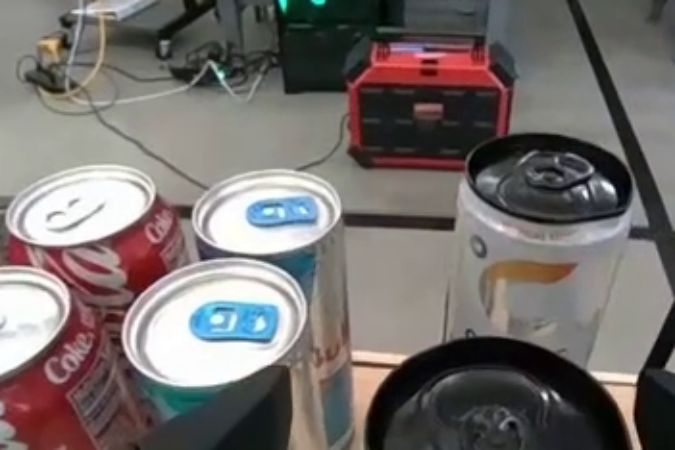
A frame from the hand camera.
Query: In this photo, with respect to the silver can at (268, 216), does the red cola can at (10, 399) appear left or right?
Result: Left
Query: Using the red cola can at (10, 399) as the anchor, which vertical direction in the image is the silver can at (268, 216)? Answer up or down.
Result: Up
